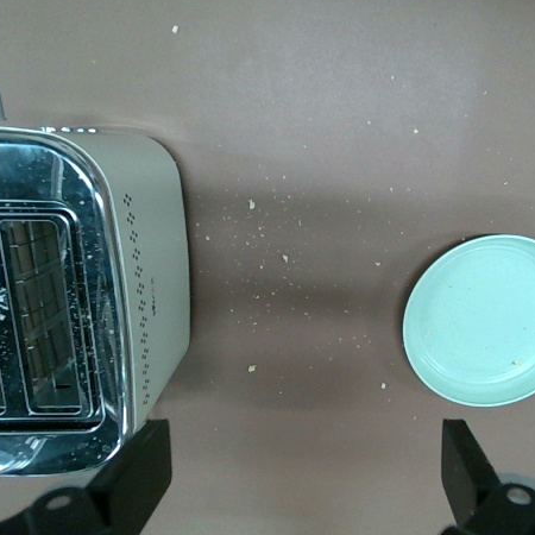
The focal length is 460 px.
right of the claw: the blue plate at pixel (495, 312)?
yes
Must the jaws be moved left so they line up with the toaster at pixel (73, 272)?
yes
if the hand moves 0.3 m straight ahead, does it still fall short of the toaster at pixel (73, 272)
no
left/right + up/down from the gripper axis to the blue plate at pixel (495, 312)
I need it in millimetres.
Right 185 mm, then down 31 mm.
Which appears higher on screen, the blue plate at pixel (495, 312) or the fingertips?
The blue plate at pixel (495, 312).
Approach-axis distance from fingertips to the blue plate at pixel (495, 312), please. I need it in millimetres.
Roughly 344 mm.
